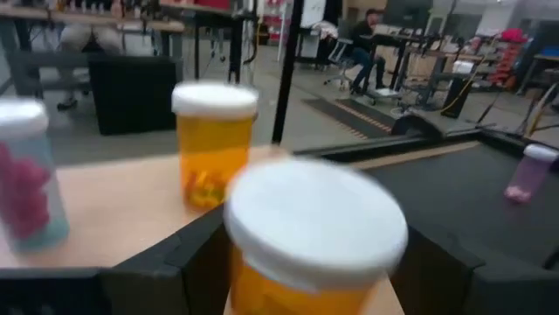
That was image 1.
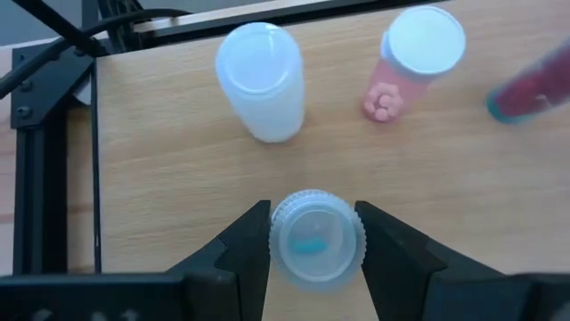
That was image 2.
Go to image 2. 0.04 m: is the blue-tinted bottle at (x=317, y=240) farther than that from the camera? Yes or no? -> Yes
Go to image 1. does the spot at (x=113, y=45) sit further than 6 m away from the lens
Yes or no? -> No
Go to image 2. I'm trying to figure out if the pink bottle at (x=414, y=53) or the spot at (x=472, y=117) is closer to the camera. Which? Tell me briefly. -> The pink bottle at (x=414, y=53) is closest.
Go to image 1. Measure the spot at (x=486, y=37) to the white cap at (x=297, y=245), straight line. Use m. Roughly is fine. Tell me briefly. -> Best guess: 5.9 m.
